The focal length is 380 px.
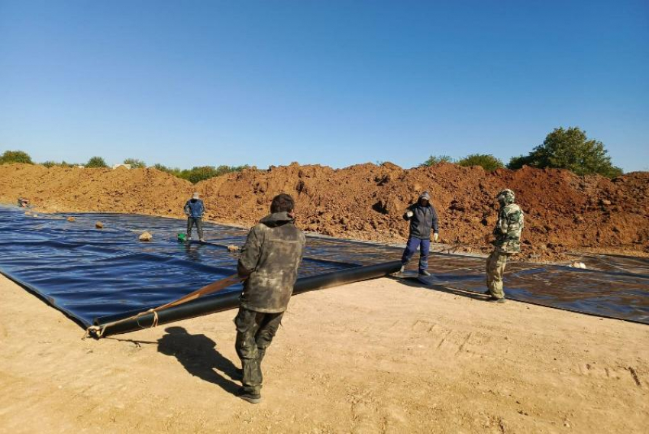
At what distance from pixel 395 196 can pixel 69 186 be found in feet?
108

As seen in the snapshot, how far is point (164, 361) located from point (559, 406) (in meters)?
3.75

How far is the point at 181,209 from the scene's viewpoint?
97.5ft

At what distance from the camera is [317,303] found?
624 centimetres

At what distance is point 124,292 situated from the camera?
6.68 m

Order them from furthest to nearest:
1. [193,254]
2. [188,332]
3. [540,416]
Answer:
[193,254], [188,332], [540,416]

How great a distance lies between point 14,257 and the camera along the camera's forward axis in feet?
29.9

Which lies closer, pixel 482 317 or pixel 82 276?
pixel 482 317

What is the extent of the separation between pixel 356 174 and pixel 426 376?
23890mm

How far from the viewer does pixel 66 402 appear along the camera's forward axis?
308 cm

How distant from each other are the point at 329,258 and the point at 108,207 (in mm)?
25812

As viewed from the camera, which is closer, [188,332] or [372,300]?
[188,332]

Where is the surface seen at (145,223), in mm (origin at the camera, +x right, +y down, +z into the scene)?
(-9581, 347, 20219)

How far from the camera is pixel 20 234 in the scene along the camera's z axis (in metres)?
13.0

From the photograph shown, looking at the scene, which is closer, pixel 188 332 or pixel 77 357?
pixel 77 357

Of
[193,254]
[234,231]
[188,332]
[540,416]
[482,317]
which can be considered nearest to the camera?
[540,416]

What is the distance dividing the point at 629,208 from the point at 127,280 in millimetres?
20510

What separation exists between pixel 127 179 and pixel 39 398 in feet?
123

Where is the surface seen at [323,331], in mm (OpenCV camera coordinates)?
(-15, 1509, 4961)

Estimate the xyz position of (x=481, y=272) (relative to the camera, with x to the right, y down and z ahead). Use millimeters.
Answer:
(3932, 1387, 9469)

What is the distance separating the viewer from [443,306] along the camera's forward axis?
6.26 meters

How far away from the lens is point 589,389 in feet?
11.7

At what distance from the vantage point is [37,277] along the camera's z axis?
7305mm
